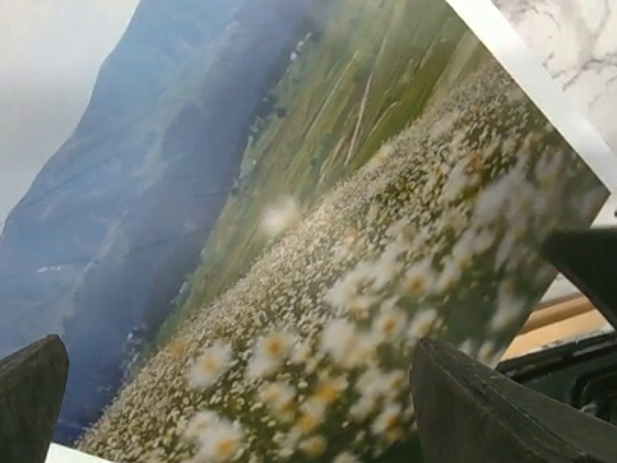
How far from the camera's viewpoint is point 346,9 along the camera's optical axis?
0.266 meters

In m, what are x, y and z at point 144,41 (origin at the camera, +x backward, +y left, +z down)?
(-0.233, 0.064, -0.073)

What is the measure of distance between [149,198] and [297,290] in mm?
87

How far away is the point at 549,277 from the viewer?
36.6 cm

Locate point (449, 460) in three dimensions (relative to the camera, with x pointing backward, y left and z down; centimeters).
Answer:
(-11.9, -2.9, 4.6)

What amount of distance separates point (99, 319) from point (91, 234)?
1.50 inches

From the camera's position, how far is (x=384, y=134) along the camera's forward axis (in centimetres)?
28.9

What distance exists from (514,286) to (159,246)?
8.36 inches

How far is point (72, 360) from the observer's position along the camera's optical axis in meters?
0.247

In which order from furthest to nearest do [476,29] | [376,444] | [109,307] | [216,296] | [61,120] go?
[376,444] > [476,29] > [216,296] > [109,307] > [61,120]

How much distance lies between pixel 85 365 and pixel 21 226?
0.220 ft

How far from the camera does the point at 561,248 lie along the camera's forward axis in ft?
0.836

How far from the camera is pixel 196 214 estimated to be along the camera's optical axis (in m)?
0.259

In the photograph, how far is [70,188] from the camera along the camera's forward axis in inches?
9.09

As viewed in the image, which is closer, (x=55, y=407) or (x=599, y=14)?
(x=55, y=407)

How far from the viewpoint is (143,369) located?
26.5 cm

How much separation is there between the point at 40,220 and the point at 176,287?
0.066m

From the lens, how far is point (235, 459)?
0.302 metres

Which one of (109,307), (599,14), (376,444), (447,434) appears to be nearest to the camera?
(447,434)

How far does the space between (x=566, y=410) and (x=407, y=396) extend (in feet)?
0.832

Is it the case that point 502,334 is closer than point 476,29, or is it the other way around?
point 476,29

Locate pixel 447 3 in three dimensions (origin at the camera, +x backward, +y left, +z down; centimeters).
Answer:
(-28.7, -6.4, -10.4)

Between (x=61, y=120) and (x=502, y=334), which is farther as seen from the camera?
(x=502, y=334)
